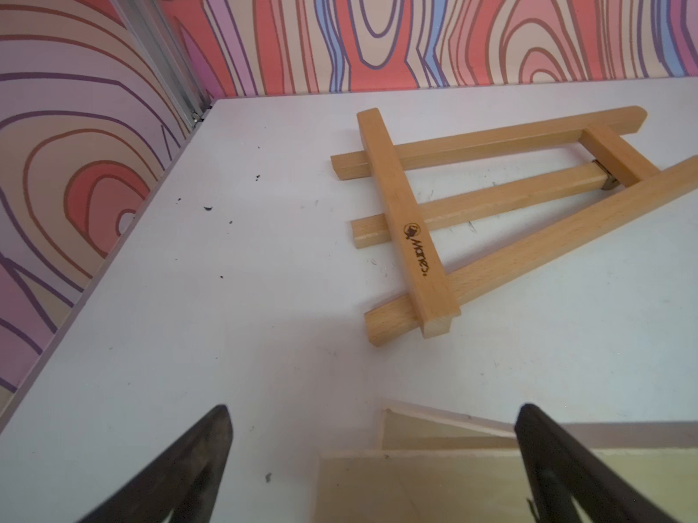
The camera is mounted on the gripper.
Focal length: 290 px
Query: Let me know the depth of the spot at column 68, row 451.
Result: 19.2 cm
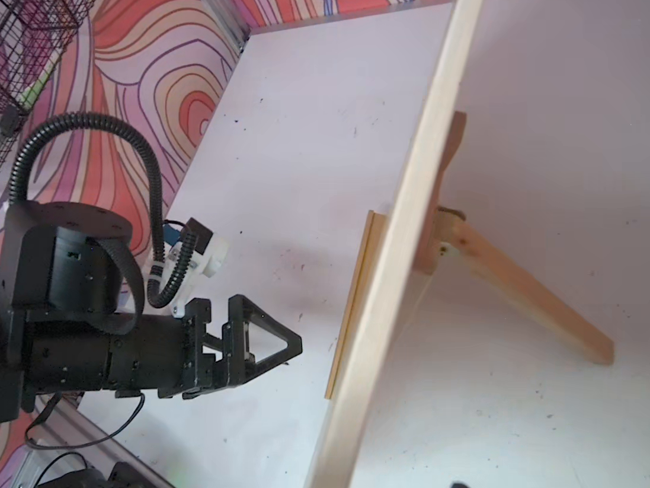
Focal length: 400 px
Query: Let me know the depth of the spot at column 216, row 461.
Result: 45.0 cm
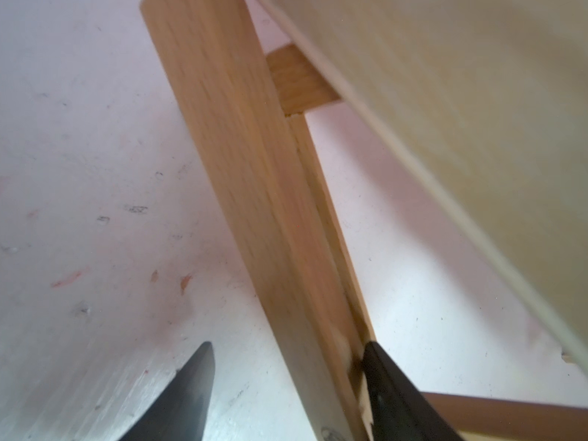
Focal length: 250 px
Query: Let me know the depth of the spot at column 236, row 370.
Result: 11.7 cm
